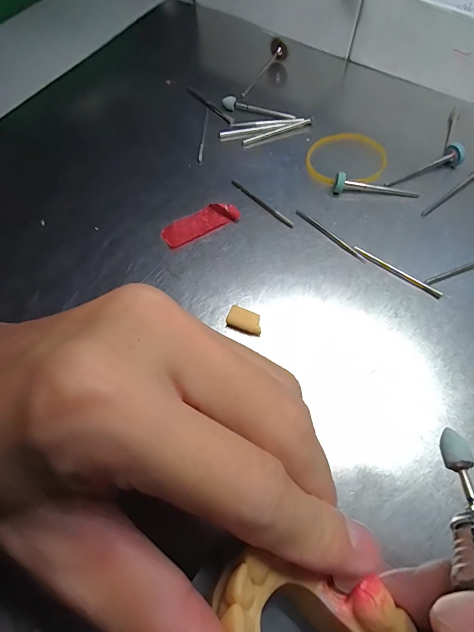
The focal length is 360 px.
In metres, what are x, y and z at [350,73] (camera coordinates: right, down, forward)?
(0.079, -0.168, 0.250)

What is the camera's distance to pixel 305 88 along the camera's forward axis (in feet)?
0.840

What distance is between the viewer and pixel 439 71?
0.222 metres

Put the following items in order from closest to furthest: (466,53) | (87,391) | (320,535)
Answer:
1. (87,391)
2. (320,535)
3. (466,53)

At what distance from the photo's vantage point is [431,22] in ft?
0.679

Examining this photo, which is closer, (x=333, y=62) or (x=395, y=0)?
(x=395, y=0)

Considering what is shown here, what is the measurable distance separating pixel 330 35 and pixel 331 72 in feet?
0.067

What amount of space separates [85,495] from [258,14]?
0.318 m

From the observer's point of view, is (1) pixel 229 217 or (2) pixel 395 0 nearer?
(1) pixel 229 217

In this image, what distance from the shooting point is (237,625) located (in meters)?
0.076

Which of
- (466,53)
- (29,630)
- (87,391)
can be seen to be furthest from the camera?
(466,53)

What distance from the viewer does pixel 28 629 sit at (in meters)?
0.114

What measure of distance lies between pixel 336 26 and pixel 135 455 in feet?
0.929

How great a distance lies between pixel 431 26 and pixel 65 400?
272mm

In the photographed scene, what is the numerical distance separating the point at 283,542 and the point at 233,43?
0.358m

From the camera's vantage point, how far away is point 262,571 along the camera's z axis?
0.286 feet

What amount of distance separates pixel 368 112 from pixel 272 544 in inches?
11.24

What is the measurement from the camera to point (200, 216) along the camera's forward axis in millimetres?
181

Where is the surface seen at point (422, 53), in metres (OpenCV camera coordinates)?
(0.113, -0.160, 0.221)

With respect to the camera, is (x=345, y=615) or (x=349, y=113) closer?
(x=345, y=615)

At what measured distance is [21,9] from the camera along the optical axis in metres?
0.287

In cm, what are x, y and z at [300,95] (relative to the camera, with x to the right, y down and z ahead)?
(4.5, -15.8, 25.9)

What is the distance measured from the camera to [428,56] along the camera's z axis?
220mm
